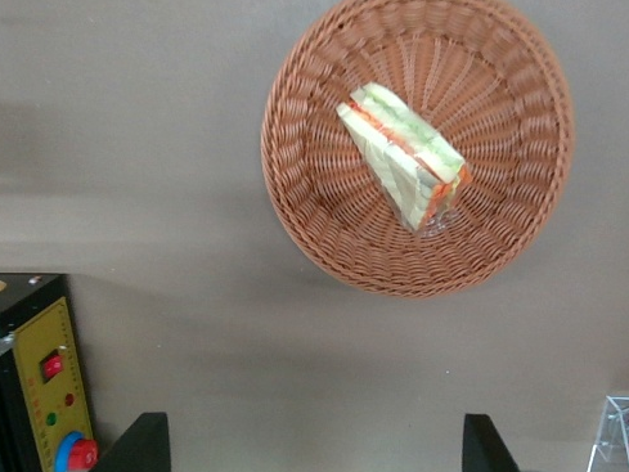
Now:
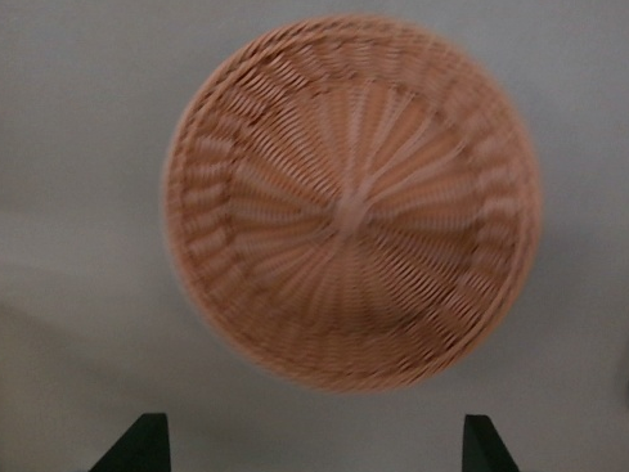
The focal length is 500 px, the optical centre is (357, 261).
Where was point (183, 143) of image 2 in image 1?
[275, 106]
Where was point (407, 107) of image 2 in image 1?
[452, 51]
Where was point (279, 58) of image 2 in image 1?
[349, 24]
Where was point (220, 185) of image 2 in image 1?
[301, 141]
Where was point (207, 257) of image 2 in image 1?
[300, 203]
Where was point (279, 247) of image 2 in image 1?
[355, 187]
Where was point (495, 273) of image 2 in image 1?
[541, 178]
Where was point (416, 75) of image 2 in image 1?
[457, 23]
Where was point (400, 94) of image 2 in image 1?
[446, 41]
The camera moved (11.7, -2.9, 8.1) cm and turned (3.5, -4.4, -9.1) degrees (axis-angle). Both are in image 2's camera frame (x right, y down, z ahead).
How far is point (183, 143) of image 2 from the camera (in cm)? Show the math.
Match in image 1: (275, 106)
Lens distortion: small
Corrected for the turn = (275, 106) rotated by (-3.5, 4.4, 9.1) degrees = (337, 132)
Shift in x = 337 − 183 = 154 px
Pixels from centre = 337 − 357 = -20 px
Depth = (focal length × move right − pixels from centre × move ahead) / shift = (500 × 11.7 − (-20) × 8.1) / 154 = (5850 − (-162)) / 154 = 6012 / 154 = 39.0 cm
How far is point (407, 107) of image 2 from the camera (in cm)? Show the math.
Match in image 1: (452, 51)
Lens distortion: small
Corrected for the turn = (452, 51) rotated by (-3.5, 4.4, 9.1) degrees = (519, 103)
Shift in x = 519 − 407 = 112 px
Pixels from centre = 519 − 357 = 162 px
Depth = (focal length × move right − pixels from centre × move ahead) / shift = (500 × 11.7 − 162 × 8.1) / 112 = (5850 − 1312.2) / 112 = 4537.8 / 112 = 40.5 cm
